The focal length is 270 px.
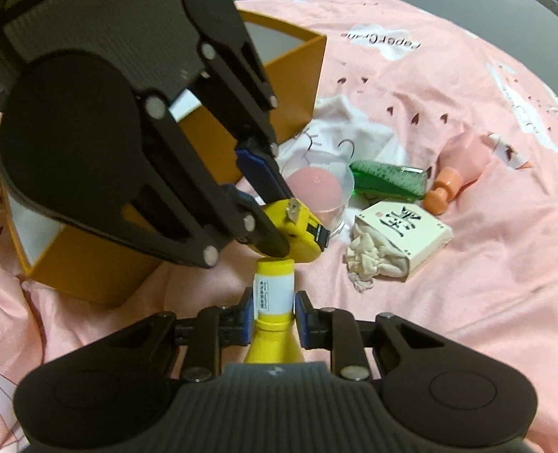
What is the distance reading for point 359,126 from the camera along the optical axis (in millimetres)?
258

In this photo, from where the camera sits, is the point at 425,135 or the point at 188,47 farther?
the point at 425,135

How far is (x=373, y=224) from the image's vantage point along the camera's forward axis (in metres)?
0.219

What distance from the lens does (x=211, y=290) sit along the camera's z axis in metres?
0.202

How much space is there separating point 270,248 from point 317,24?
58.0cm

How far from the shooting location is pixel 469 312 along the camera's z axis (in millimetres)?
152

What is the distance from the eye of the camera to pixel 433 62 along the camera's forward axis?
1.112 ft

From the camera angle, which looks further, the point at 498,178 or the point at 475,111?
the point at 475,111

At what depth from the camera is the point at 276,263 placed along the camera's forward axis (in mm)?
131

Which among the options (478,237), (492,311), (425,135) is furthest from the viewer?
(425,135)

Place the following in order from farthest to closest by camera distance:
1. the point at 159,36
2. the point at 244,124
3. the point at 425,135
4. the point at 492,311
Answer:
the point at 425,135 → the point at 492,311 → the point at 244,124 → the point at 159,36

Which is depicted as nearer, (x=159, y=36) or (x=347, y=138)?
(x=159, y=36)

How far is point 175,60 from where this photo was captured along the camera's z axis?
7.7cm

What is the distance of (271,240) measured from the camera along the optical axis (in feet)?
0.420

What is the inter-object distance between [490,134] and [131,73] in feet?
1.160

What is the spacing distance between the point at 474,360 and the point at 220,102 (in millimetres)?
134

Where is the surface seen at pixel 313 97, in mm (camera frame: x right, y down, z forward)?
(36, -137, 260)

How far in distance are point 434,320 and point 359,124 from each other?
202 millimetres

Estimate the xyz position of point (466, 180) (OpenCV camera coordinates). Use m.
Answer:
(0.185, -0.046, 0.216)

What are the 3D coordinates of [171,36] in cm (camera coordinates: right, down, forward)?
(-3.9, -7.0, 7.4)

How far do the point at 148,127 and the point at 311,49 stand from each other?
7.32 inches

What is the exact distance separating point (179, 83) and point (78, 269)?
0.132 meters

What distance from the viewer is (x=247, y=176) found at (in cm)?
14.0
